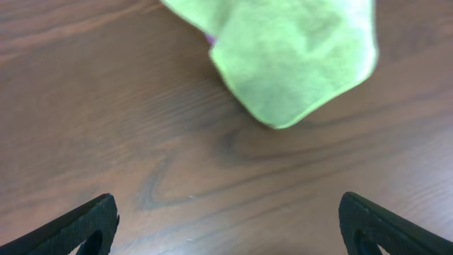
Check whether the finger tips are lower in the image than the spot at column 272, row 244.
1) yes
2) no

2

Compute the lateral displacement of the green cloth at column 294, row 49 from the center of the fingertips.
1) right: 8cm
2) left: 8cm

1

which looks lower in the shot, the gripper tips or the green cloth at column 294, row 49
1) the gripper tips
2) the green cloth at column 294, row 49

1

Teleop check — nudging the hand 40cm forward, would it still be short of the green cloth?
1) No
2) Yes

1

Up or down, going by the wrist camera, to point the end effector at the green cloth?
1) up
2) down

1

